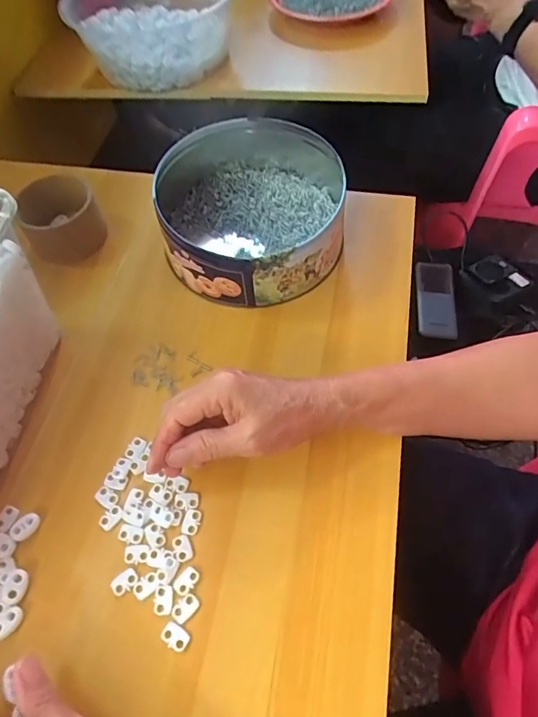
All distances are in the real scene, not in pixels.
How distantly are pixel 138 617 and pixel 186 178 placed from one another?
435 millimetres

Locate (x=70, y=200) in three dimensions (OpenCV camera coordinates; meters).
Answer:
(-0.213, -0.171, 0.511)

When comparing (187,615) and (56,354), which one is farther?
(56,354)

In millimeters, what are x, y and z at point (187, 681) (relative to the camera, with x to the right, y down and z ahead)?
(-53, 209, 307)

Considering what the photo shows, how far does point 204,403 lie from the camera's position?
33.8 cm

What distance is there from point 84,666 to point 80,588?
0.049 meters

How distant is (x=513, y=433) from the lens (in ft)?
1.232

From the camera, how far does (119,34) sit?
657 mm

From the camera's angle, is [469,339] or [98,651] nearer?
[98,651]

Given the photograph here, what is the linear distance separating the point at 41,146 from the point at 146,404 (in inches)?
37.03

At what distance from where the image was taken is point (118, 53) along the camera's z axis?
0.631 metres

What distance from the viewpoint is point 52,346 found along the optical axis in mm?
438

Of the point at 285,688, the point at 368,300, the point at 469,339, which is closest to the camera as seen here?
the point at 285,688

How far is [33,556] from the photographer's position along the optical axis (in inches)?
13.83

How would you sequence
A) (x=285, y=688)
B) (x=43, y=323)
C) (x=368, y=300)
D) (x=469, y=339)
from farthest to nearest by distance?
(x=469, y=339) → (x=368, y=300) → (x=43, y=323) → (x=285, y=688)

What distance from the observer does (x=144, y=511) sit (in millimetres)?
365

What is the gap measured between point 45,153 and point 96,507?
100.4cm

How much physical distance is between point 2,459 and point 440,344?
1.685 feet

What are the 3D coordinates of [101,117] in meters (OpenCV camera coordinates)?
(-0.360, -0.519, 1.022)

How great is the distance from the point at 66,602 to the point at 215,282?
0.279 metres

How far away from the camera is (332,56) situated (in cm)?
75.8

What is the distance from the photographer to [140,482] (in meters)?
0.377

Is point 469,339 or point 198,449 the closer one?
point 198,449
